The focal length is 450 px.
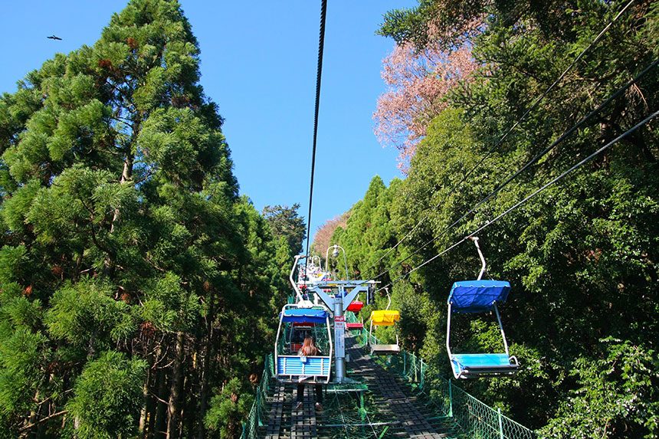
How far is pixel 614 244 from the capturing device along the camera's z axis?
6906mm

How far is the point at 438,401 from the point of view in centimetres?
1115

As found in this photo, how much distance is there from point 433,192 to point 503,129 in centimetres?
397

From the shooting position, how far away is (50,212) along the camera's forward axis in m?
5.19

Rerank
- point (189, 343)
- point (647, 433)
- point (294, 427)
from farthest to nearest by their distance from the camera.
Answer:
point (189, 343) → point (294, 427) → point (647, 433)

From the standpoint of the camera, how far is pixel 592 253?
28.6ft

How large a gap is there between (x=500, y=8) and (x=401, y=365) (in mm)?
11188

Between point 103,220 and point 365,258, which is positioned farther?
point 365,258

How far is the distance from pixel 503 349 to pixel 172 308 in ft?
25.2

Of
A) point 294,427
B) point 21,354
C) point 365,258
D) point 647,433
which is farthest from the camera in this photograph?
point 365,258

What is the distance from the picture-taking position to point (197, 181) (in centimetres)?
965

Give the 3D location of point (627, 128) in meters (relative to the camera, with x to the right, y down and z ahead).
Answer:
(5.30, -1.62, 7.93)

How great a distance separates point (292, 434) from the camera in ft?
30.5

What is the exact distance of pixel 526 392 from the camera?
10117 millimetres

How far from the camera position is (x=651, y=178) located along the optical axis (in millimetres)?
6793

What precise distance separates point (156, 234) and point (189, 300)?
1064 millimetres

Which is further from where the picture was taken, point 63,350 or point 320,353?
point 320,353

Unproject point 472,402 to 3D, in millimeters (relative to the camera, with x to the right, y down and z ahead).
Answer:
(2951, 3782, 9195)

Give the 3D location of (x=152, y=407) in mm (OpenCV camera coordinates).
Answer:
(-5625, 5953, 14117)

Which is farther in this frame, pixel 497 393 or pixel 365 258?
pixel 365 258

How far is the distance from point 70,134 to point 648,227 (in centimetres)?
860

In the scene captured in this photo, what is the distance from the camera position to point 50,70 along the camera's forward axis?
833cm

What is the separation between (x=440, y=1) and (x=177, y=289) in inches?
415
